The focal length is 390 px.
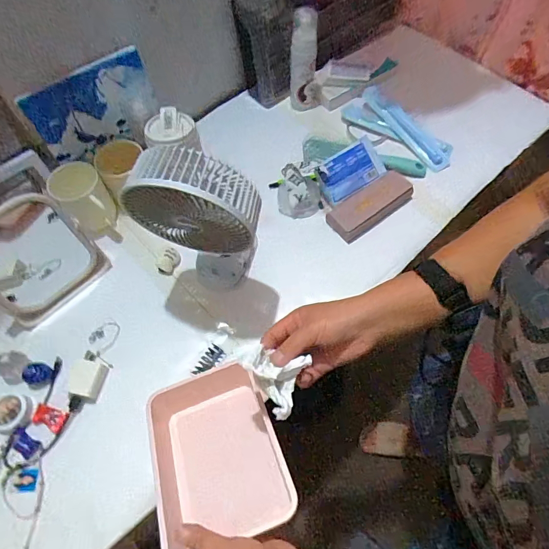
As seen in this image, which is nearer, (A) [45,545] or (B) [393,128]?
(A) [45,545]

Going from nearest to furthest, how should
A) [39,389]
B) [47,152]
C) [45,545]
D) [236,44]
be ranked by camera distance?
[45,545] → [39,389] → [47,152] → [236,44]

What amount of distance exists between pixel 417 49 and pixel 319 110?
34.4cm

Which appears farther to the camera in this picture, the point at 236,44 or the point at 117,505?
the point at 236,44

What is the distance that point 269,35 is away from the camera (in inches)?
30.91

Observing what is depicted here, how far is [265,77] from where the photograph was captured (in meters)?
0.94

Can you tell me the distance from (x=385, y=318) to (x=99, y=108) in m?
0.62

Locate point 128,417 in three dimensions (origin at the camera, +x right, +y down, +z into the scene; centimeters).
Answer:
(-21.6, 21.1, 58.2)

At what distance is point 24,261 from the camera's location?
0.75m

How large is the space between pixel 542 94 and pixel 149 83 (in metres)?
0.83

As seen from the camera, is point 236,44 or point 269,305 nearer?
point 269,305

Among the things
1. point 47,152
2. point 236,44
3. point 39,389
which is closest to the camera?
point 39,389

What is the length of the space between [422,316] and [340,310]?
84mm

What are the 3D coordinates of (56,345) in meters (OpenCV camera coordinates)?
(-0.342, 0.111, 0.616)

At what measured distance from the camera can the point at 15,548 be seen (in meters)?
0.50

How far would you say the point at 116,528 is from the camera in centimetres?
50.9

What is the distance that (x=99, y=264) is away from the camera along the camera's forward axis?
0.68 meters

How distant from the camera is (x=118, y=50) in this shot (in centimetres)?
67.2

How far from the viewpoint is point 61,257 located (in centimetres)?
73.9

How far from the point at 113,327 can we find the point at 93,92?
0.41 meters

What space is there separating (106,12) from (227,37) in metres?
0.24

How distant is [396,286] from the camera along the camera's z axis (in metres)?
0.41

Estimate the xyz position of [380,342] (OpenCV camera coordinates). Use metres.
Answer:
(0.113, 0.072, 0.420)
